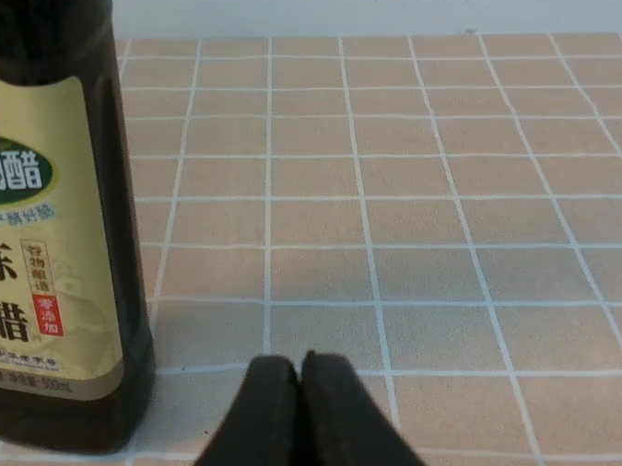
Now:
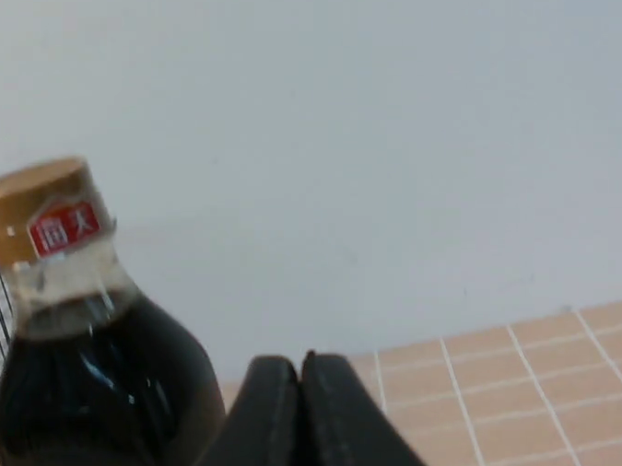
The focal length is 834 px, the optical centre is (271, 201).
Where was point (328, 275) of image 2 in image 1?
out of view
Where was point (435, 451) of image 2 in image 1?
[312, 138]
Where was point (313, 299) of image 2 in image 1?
out of view
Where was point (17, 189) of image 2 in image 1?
out of view
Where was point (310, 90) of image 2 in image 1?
out of view
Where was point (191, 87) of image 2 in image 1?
out of view
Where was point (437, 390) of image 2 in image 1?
[326, 83]
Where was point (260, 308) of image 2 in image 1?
out of view
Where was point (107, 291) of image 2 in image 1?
out of view
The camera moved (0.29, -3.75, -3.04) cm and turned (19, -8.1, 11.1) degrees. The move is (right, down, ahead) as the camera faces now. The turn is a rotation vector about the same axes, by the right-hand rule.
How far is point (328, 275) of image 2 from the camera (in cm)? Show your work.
In image 1: out of view, so can't triangulate
Estimated depth ≈ 60.8 cm
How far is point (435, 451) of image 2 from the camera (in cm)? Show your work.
In image 1: (312, 138)
Lens distortion: small
Without the rotation = (312, 138) rotated by (-19, 8.1, -11.1) degrees = (449, 400)
Disparity in y = 400 - 451 = -51 px
Pixels from centre = 400 - 201 = 199 px
Depth = (focal length * move down - pixels from centre * move ahead) / disparity = (834 * (-3.75) - 199 * (-3.04)) / (-51) = (-3127.5 - (-604.96)) / (-51) = -2522.54 / (-51) = 49.5 cm
